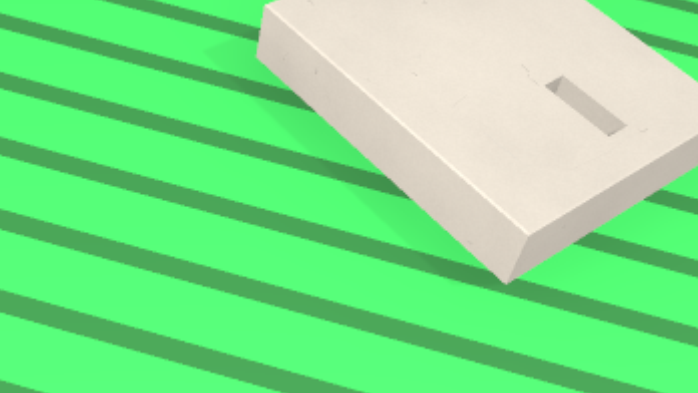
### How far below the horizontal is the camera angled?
about 44 degrees

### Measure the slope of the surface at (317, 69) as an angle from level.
about 89 degrees

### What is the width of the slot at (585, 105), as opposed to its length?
about 0.7 centimetres

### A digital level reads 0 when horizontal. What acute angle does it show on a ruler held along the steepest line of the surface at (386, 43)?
about 0 degrees

